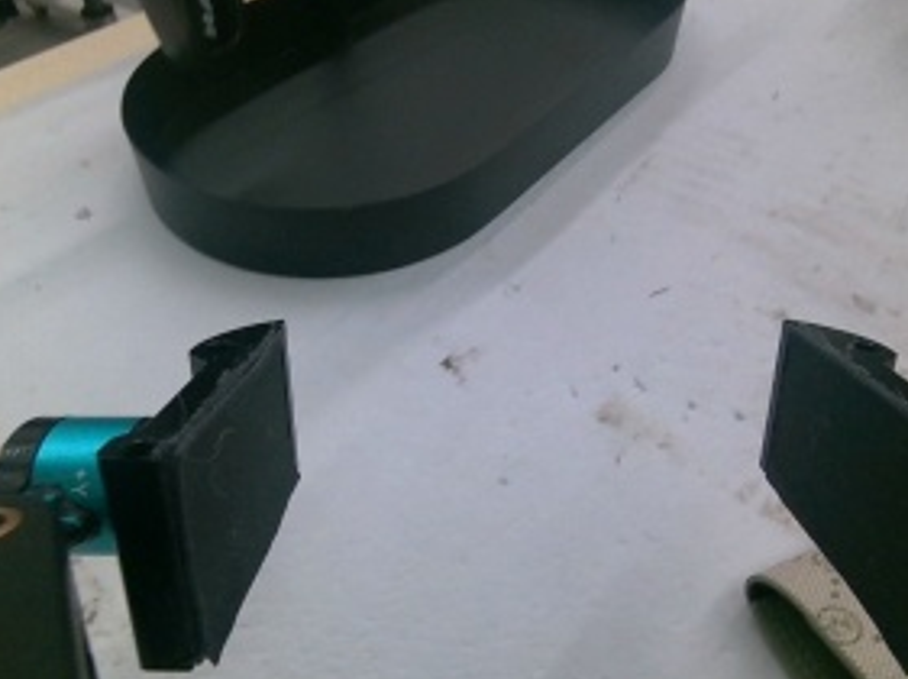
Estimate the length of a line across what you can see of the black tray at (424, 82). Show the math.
Actual span ~ 19.1 cm
Edges: (124, 122), (602, 122)
Apparent span = 602 - 124 = 478 px
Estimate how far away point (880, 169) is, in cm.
29.8
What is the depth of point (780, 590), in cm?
15.7
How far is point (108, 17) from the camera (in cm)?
110.0
